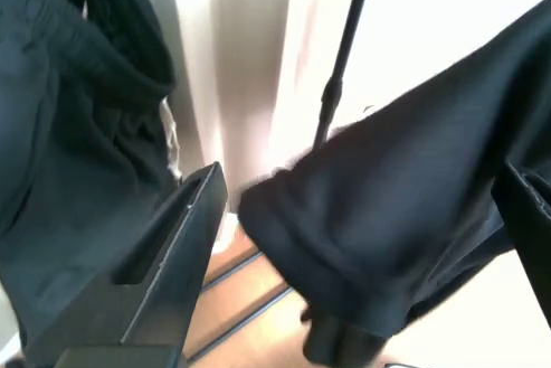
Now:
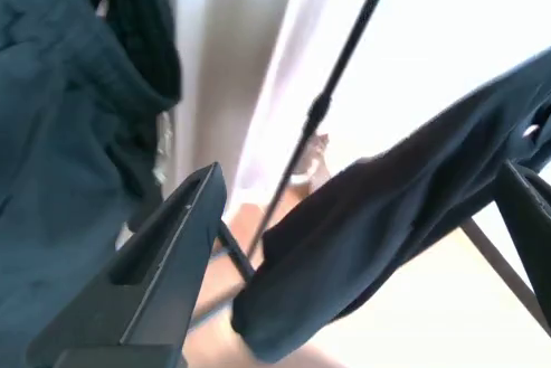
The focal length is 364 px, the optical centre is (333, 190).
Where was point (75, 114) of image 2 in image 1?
[72, 108]
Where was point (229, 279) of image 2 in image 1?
[272, 280]
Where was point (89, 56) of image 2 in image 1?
[76, 50]
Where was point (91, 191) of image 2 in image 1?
[98, 182]
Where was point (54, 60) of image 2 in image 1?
[38, 54]
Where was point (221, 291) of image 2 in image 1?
[264, 292]
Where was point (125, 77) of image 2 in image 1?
[116, 69]
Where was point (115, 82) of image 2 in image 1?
[107, 74]
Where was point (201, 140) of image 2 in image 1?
[229, 142]
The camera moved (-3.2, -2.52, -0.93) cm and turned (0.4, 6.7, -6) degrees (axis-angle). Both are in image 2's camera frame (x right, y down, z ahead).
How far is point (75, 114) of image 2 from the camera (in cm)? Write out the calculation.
Match in image 1: (72, 108)
Lens distortion: small
Without the rotation = (72, 108) rotated by (-0.4, -6.7, 6) degrees = (13, 71)
Shift in x = 13 - 75 = -62 px
Pixels from centre = 13 - 333 = -320 px
Depth = (focal length × move right - pixels from centre × move ahead) / shift = (364 × (-3.2) - (-320) × (-0.93)) / (-62) = (-1164.8 - 297.6) / (-62) = -1462.4 / (-62) = 23.6 cm
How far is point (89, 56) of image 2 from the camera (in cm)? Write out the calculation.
Match in image 1: (76, 50)
Lens distortion: small
Without the rotation = (76, 50) rotated by (-0.4, -6.7, 6) degrees = (25, 9)
Shift in x = 25 - 89 = -64 px
Pixels from centre = 25 - 333 = -308 px
Depth = (focal length × move right - pixels from centre × move ahead) / shift = (364 × (-3.2) - (-308) × (-0.93)) / (-64) = (-1164.8 - 286.44) / (-64) = -1451.24 / (-64) = 22.7 cm
